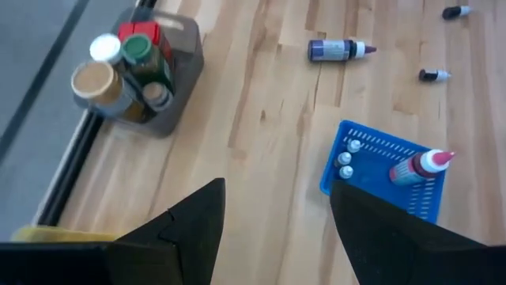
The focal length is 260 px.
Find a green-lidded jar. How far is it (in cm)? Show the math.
Location: (150, 70)
Opposite edges: (132, 75), (163, 57)
Apparent size = sqrt((163 - 132)^2 + (75 - 57)^2) = 36 px
Real size ≈ 5.4 cm
Distance = focal length * real size / apparent size = 260 * 5.4 / 36 = 39.0 cm
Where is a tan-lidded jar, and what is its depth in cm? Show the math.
Location: (100, 86)
Opposite edges: (99, 108), (121, 77)
Apparent size = sqrt((121 - 99)^2 + (108 - 77)^2) = 38 px
Real size ≈ 5.4 cm
Distance = focal length * real size / apparent size = 260 * 5.4 / 38 = 36.9 cm
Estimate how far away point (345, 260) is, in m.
0.37
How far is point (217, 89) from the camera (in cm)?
46.6
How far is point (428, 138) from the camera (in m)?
0.42
